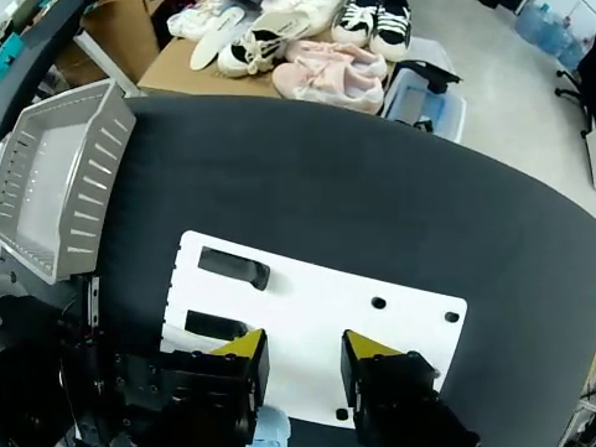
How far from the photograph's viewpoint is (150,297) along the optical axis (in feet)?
0.815

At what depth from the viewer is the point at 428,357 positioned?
21.0 centimetres

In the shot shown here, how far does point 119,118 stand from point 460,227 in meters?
0.420

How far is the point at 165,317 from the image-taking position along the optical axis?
0.234m

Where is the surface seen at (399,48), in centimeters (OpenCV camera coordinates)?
(24.8, -44.0, 51.1)

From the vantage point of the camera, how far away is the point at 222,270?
0.708 feet

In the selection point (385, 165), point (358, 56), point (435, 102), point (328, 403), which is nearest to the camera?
point (328, 403)

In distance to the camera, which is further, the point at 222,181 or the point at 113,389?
the point at 222,181

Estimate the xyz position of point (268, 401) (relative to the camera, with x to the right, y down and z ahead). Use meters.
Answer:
(-0.031, 0.176, 0.214)

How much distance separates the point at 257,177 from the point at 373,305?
0.553 ft

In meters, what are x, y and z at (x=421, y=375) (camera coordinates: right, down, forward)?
(0.043, 0.053, 0.072)

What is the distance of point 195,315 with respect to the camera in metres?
0.210

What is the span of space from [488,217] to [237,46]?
60.5cm

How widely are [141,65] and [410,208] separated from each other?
1540 millimetres

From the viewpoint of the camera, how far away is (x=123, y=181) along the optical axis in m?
0.277

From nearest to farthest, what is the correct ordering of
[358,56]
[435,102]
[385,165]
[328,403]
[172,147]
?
1. [328,403]
2. [385,165]
3. [172,147]
4. [358,56]
5. [435,102]

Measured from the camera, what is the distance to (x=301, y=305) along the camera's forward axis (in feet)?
0.752

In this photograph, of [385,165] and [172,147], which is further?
[172,147]

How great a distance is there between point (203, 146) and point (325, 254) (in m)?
0.179

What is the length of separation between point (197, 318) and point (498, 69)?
2.034m

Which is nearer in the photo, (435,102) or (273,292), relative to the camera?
(273,292)

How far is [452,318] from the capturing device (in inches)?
8.37

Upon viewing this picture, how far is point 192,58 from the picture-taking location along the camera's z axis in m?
0.588
